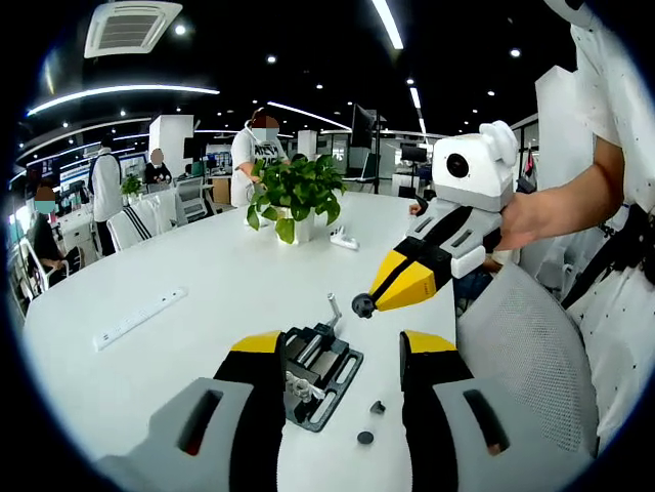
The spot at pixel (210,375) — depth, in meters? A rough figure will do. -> Looking through the camera, the spot at pixel (210,375) is about 0.24 m away.
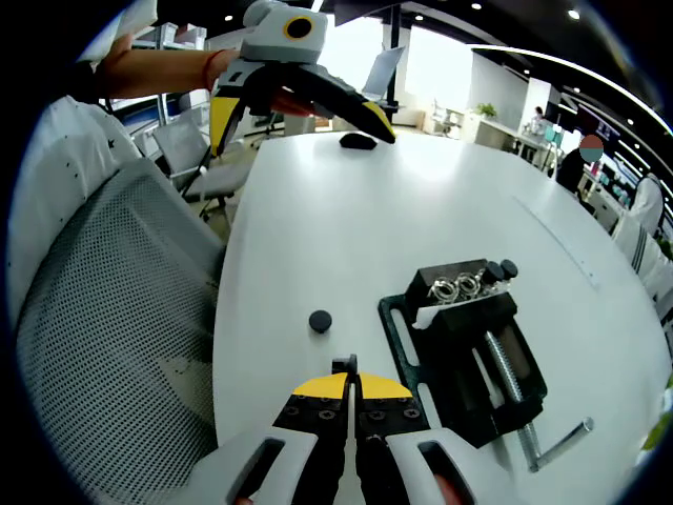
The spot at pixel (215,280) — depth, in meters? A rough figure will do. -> Looking through the camera, the spot at pixel (215,280) is about 0.23 m away.
